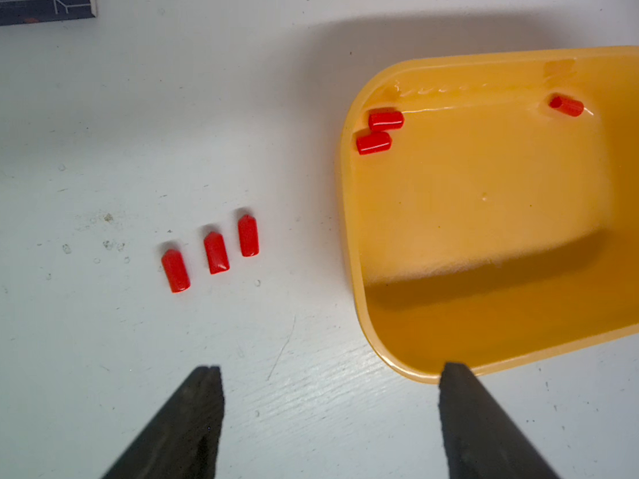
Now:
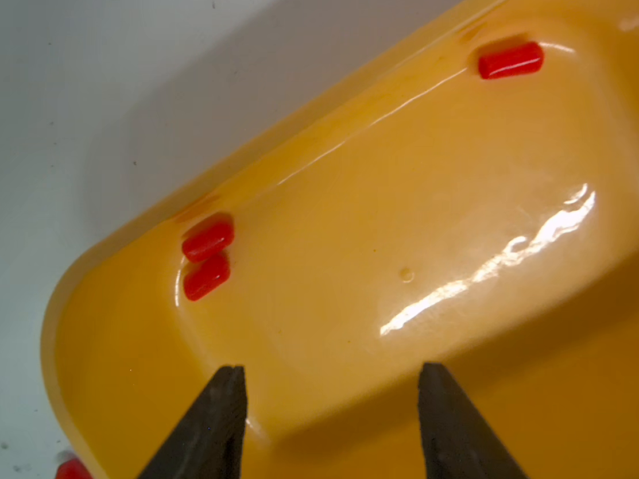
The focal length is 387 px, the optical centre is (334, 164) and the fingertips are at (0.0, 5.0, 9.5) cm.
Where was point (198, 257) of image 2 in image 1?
[373, 127]
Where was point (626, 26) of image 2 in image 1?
[623, 111]
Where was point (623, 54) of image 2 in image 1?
[614, 126]
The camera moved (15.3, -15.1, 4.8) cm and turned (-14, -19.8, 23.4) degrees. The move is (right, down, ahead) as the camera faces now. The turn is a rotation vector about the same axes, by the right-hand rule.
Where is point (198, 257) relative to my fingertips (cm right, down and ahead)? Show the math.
Match in image 1: (373, 127)
Lens distortion: small
Without the rotation = (373, 127) rotated by (14, 19.8, -23.4) degrees = (480, -25)
Shift in x = 480 - 198 = 282 px
Pixels from centre = 480 - 334 = 146 px
Depth = (focal length * move right - pixels from centre * move ahead) / shift = (387 * 15.3 - 146 * 4.8) / 282 = (5921.1 - 700.8) / 282 = 5220.3 / 282 = 18.5 cm
Right of the camera ≈ -6.5 cm
Down from the camera ≈ 4.2 cm
Offset = (right, down, depth) - fingertips = (-6.5, 4.2, 18.5) - (0.0, 5.0, 9.5) = (-6.5, -0.8, 9.0) cm
Between the fingers? no
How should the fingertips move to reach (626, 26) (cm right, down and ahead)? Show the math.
Match in image 1: (623, 111)
Lens distortion: small
Without the rotation = (623, 111) rotated by (14, 19.8, -23.4) degrees = (880, -265)
Shift in y = -265 - 26 = -291 px
Pixels from centre = -265 - 164 = -429 px
Depth = (focal length * move down - pixels from centre * move ahead) / shift = (387 * (-15.1) - (-429) * 4.8) / (-291) = (-5843.7 - (-2059.2)) / (-291) = -3784.5 / (-291) = 13.0 cm
Right of the camera ≈ 9.8 cm
Down from the camera ≈ -4.4 cm
Offset = (right, down, depth) - fingertips = (9.8, -4.4, 13.0) - (0.0, 5.0, 9.5) = (9.8, -9.4, 3.5) cm
Between the fingers? no
